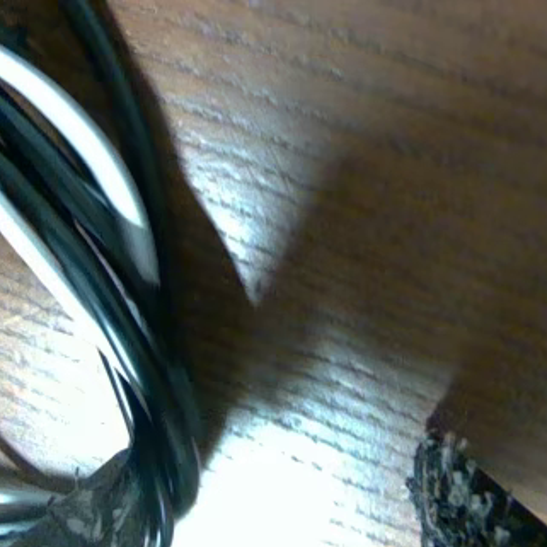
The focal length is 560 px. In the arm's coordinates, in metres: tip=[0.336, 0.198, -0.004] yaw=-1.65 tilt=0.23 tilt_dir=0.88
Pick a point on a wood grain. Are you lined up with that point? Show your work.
Wood grain: at (498, 184)
Going straight down, the gripper lands at: (279, 478)
Error right in the picture ≈ 0.033 m
Error up in the picture ≈ 0.054 m
Picture right, in the arm's axes = (cos(yaw), sin(yaw)) = (cos(-1.65), sin(-1.65)) = (-0.079, -0.997)
Picture up, in the arm's axes = (-sin(yaw), cos(yaw)) = (0.997, -0.079)
Move = error right × picture right + error up × picture up = 0.033 × (-0.079, -0.997) + 0.054 × (0.997, -0.079) = (0.051, -0.037) m
Target = tip + move = (0.336, 0.198) + (0.051, -0.037) = (0.387, 0.161) m
Length of the move = √(0.051² + (-0.037)²) = 0.063 m
Lined up (within 0.02 m)? 0.063 ≥ 0.02, so no
